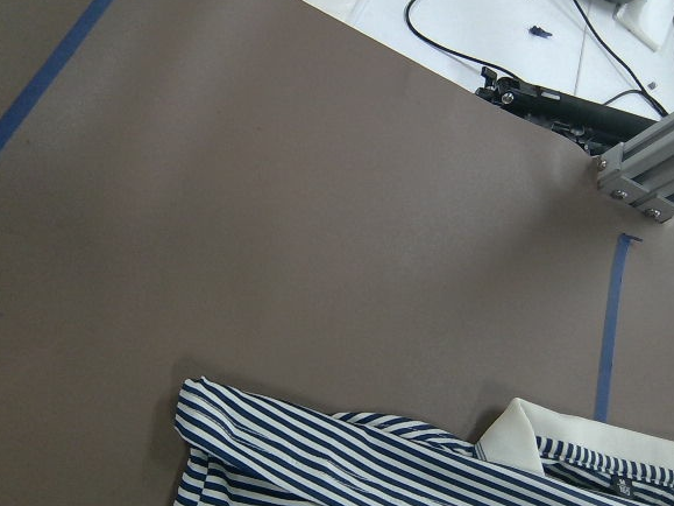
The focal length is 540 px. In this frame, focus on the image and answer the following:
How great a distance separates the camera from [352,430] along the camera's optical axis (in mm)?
289

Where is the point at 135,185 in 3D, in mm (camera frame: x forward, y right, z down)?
(305, -114, -38)

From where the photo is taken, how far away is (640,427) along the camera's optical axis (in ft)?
1.192

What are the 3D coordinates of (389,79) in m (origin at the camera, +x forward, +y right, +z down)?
(0.395, 0.038, -0.125)

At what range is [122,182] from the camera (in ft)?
0.995

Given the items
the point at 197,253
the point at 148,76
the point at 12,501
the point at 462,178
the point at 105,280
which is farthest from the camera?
the point at 462,178

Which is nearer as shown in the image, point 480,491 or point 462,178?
point 480,491

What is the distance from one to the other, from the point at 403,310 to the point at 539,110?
11.44 inches

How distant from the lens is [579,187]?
418 mm

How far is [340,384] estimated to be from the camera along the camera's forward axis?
0.305m

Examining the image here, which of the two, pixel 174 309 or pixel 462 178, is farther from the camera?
pixel 462 178

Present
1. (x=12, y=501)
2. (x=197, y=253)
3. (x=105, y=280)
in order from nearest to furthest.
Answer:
(x=12, y=501) → (x=105, y=280) → (x=197, y=253)

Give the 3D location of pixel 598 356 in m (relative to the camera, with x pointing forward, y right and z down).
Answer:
(0.371, 0.179, 0.070)

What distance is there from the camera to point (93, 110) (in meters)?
0.313

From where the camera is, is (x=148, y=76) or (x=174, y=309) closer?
(x=174, y=309)

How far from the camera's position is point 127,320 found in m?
0.278

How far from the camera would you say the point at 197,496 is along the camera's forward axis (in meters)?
0.259

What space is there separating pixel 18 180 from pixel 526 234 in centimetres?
32.1

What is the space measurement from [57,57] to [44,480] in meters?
0.233

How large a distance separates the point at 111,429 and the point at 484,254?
251 millimetres

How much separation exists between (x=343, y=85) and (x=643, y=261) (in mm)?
261

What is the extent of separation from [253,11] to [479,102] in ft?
0.585

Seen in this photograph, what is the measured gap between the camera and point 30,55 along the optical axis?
12.27 inches
